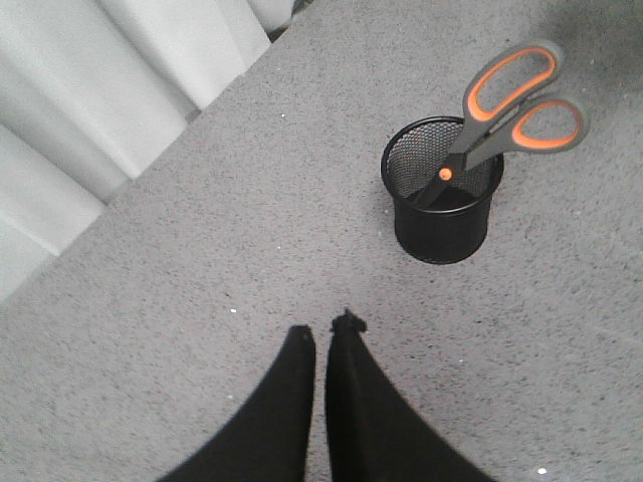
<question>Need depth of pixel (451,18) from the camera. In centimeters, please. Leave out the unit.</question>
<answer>58.6</answer>
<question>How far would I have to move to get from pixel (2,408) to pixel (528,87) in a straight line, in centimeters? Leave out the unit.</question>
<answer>50.0</answer>
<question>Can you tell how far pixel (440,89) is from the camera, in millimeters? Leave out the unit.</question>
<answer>536</answer>
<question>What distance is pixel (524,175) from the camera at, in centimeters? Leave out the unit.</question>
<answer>46.3</answer>
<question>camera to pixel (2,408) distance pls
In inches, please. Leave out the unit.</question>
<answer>17.4</answer>
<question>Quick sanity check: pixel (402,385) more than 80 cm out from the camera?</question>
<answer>No</answer>
